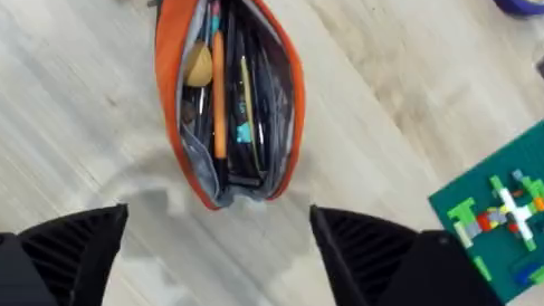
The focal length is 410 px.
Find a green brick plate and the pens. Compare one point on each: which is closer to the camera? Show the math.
Green brick plate: pixel (506, 211), depth ≈ 43.9 cm
Pens: pixel (218, 91), depth ≈ 37.1 cm
Compare the depths: 37.1 < 43.9
Closer: pens
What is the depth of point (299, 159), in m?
0.426
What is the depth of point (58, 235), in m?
0.161
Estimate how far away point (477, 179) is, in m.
0.450
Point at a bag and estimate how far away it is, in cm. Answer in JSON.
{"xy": [170, 61], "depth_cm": 31.1}
